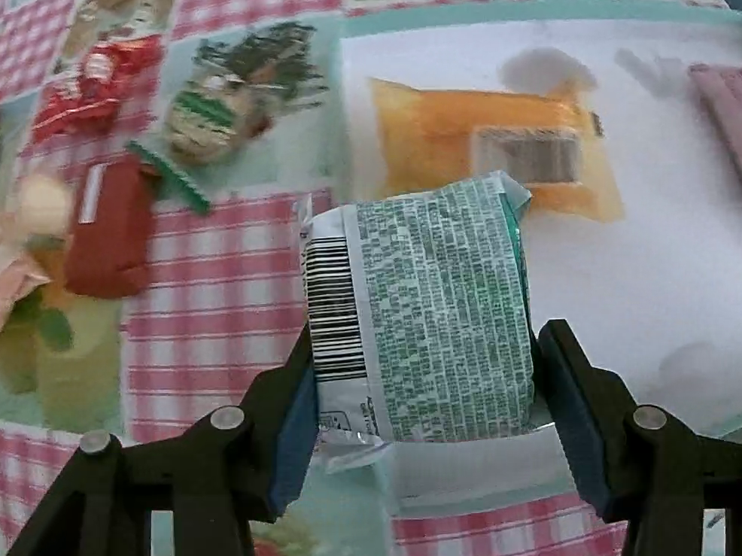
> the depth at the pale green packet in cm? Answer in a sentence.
That's 10.1 centimetres.
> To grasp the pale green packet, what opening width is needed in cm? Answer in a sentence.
I'd estimate 4.9 centimetres.
